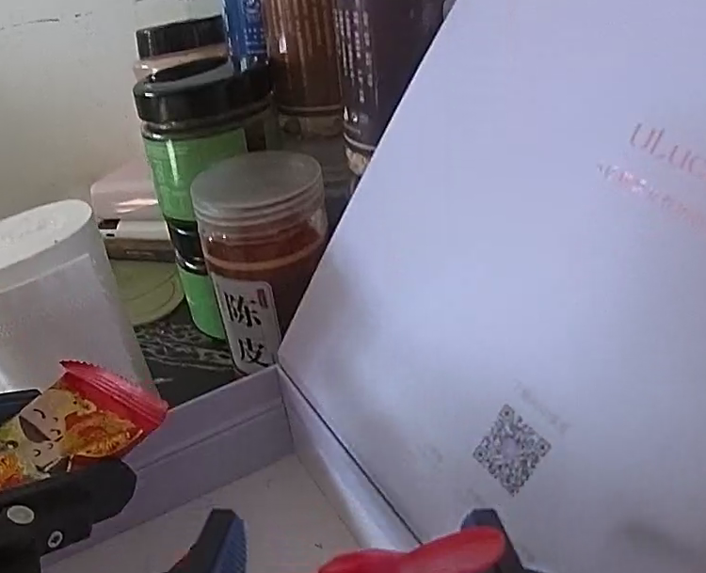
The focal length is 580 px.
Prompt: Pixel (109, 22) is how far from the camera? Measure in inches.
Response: Around 15.4 inches.

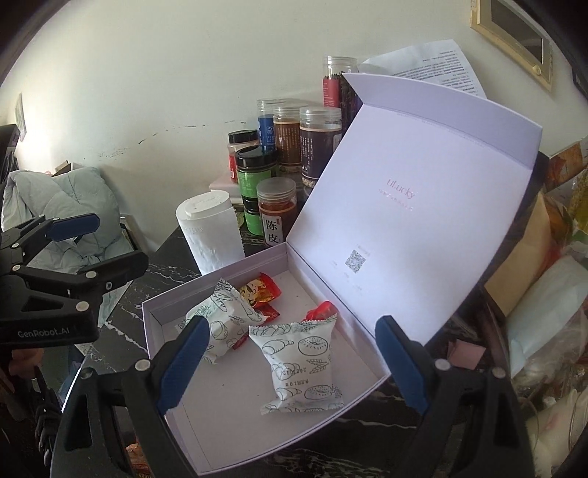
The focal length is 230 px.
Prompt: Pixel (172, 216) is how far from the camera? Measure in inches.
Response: Around 25.5 inches.

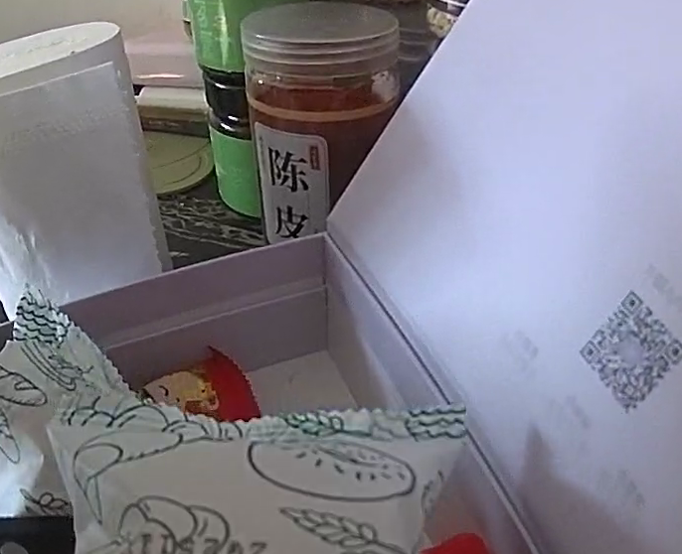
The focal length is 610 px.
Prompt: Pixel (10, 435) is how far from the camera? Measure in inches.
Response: Around 5.2 inches.

